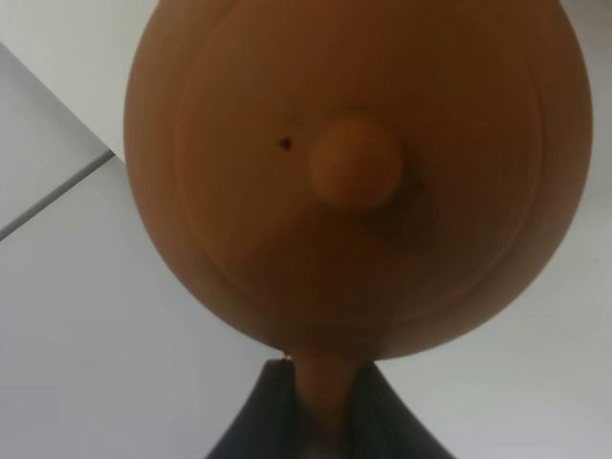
[request] Report the depth value at the surface at [99, 20].
[reply] about 23.6 cm
[request] How far is the surface at [123, 185] located from the surface at [604, 48]?
[reply] about 23.2 cm
[request] What is the distance between the camera and the surface at [604, 48]?
[reply] about 14.8 cm
[request] The surface at [559, 252] — depth?
[reply] about 20.3 cm
